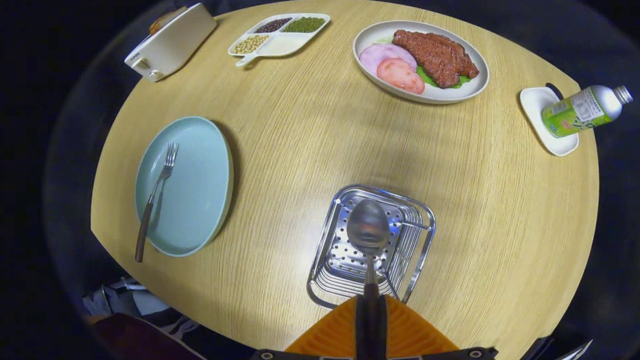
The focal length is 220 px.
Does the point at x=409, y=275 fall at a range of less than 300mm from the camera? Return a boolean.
True

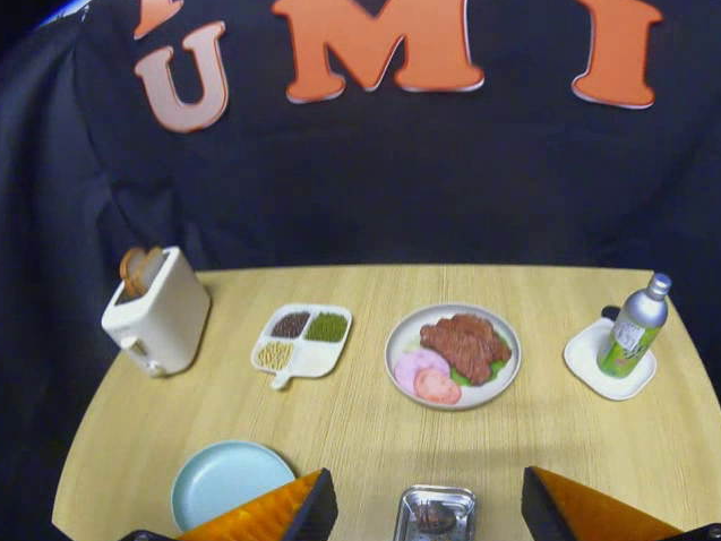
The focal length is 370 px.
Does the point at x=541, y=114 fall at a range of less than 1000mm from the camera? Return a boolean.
True

